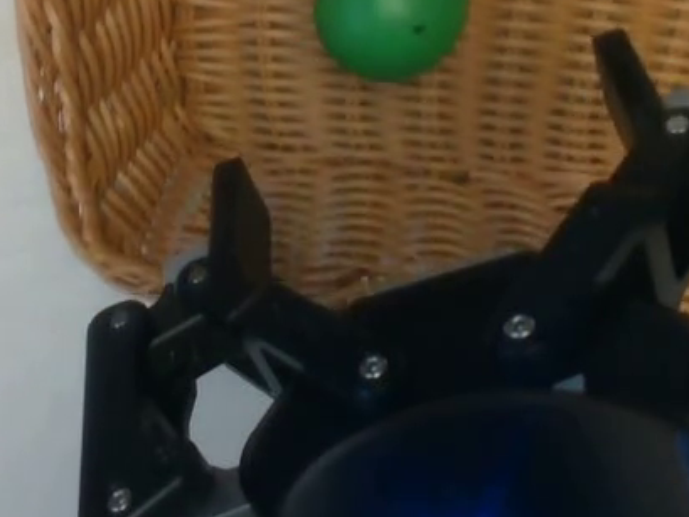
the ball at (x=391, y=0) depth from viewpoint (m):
0.277
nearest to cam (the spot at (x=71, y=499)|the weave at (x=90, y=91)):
weave at (x=90, y=91)
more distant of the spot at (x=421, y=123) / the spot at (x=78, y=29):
spot at (x=421, y=123)
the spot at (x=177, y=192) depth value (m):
0.340
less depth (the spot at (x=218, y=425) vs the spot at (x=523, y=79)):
spot at (x=523, y=79)
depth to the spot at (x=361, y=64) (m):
0.291
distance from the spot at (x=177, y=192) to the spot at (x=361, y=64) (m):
0.085
